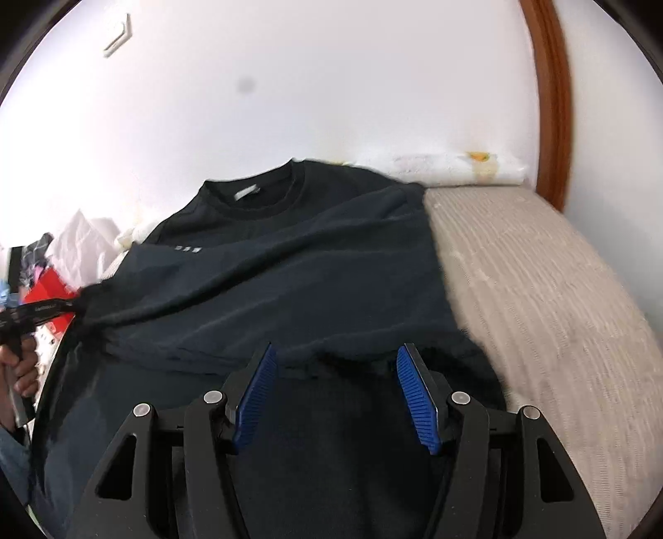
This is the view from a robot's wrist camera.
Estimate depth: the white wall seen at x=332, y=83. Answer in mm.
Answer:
316
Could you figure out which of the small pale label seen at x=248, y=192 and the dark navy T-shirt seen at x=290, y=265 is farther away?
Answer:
small pale label
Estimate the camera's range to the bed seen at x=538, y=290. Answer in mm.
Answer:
183
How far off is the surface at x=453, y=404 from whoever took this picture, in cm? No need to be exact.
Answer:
7
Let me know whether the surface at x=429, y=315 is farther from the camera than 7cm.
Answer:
yep
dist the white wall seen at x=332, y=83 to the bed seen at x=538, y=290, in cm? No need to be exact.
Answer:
40
